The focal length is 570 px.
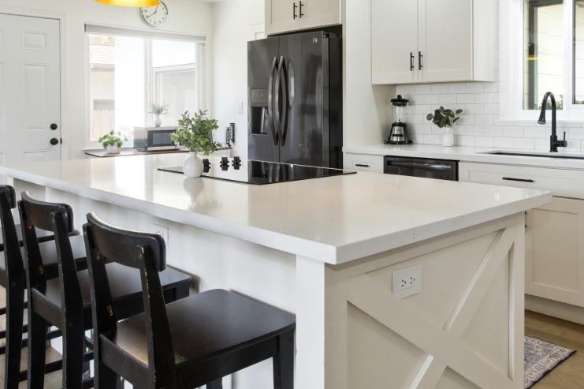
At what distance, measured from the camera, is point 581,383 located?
2.61m

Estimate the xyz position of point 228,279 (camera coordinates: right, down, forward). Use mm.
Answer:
(-208, 280, 2009)

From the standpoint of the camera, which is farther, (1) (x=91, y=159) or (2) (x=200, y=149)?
(1) (x=91, y=159)

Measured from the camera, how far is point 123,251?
56.3 inches

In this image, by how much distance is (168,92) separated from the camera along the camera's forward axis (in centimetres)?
673

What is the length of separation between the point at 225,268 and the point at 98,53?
4.83m

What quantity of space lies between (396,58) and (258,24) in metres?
2.41

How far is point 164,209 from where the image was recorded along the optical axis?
1.86 m

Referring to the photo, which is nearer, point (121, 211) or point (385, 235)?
point (385, 235)

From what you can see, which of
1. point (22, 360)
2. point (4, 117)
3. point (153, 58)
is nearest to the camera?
point (22, 360)

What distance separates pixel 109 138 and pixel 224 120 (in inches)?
54.2

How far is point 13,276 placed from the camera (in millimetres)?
2251

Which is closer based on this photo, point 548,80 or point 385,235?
point 385,235

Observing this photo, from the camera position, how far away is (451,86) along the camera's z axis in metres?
4.32

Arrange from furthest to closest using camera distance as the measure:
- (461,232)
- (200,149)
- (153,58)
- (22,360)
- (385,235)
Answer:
(153,58) → (22,360) → (200,149) → (461,232) → (385,235)

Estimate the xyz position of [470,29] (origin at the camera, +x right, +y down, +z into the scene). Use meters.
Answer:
(1.26, -1.16, 3.83)

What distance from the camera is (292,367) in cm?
164

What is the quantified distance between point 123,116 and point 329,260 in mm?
5503

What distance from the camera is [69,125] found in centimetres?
585

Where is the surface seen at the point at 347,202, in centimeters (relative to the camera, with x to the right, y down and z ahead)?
(19, 2, 193)

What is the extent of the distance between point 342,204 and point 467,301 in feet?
1.63

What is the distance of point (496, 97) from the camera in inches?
160

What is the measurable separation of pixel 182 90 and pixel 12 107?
193 cm
